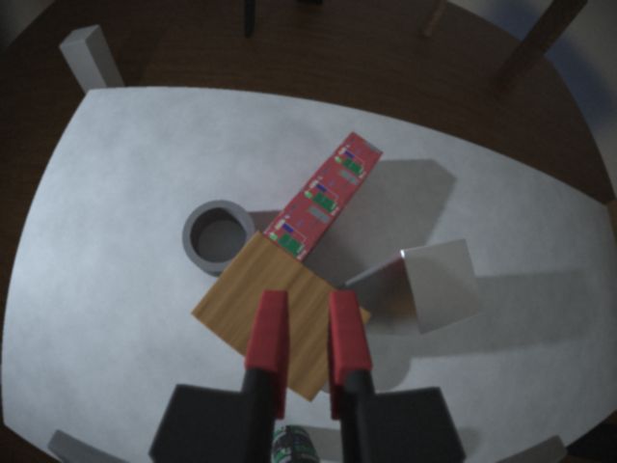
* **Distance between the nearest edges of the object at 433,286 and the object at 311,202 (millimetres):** 59 mm
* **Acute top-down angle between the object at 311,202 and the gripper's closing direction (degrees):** 55 degrees
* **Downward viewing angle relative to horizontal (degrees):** 69 degrees
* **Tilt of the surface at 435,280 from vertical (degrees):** 90 degrees
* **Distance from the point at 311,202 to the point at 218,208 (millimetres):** 129 mm
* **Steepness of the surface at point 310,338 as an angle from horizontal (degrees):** 0 degrees
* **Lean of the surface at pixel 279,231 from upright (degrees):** 90 degrees
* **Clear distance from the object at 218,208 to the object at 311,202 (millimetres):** 5 mm
